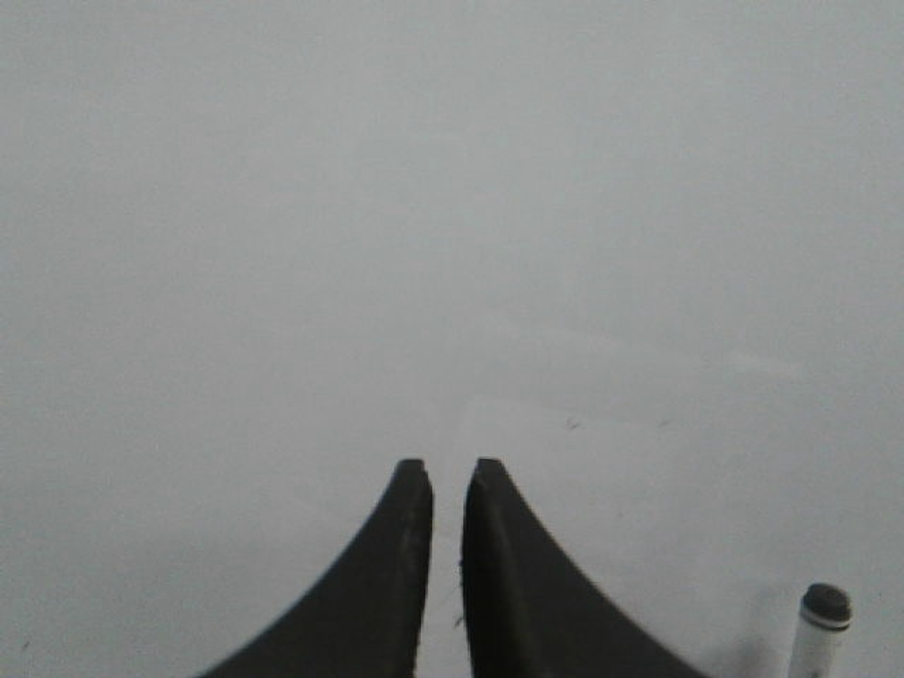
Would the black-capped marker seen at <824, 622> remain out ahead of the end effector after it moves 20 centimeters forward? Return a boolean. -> False
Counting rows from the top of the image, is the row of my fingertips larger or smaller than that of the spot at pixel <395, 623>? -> Smaller.
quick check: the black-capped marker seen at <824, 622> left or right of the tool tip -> Right.
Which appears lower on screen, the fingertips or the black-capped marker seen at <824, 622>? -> The black-capped marker seen at <824, 622>.
